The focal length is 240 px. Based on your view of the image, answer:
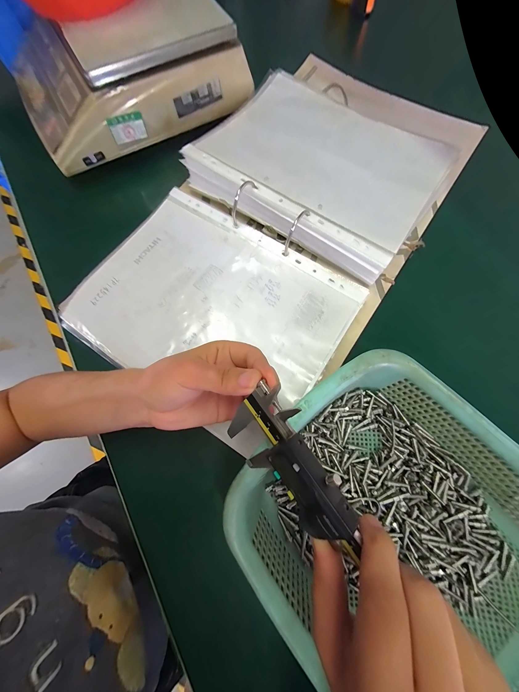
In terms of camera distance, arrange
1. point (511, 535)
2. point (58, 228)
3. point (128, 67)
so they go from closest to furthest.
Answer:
point (511, 535) < point (128, 67) < point (58, 228)

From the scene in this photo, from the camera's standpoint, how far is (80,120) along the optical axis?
31.4cm

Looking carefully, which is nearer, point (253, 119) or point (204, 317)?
point (204, 317)

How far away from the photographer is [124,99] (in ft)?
1.033

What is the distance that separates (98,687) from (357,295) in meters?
0.389

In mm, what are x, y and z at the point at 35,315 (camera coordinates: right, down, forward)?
(-1021, -138, 1082)

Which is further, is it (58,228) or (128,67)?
(58,228)

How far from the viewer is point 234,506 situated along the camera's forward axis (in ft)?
0.617

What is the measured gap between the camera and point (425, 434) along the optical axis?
0.249m

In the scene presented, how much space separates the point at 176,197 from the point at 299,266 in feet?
0.662

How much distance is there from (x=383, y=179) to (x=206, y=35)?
0.962 ft

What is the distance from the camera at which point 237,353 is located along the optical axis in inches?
7.57

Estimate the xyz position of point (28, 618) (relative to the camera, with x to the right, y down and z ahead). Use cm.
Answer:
(-15.0, 17.7, 15.4)

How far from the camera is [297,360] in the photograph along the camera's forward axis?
0.274 metres

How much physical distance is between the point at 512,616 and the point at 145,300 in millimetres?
481

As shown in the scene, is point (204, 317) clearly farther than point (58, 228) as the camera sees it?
No

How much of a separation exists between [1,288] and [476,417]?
5.306 feet

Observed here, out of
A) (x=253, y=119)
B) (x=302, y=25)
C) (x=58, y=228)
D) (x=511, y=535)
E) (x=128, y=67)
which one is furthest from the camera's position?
(x=302, y=25)

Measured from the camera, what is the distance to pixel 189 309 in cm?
29.7

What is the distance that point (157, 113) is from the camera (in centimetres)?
34.4

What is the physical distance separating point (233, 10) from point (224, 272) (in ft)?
2.449

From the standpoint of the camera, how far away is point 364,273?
0.305 m

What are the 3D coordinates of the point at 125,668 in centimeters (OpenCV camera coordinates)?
(-9.8, 23.5, 17.3)
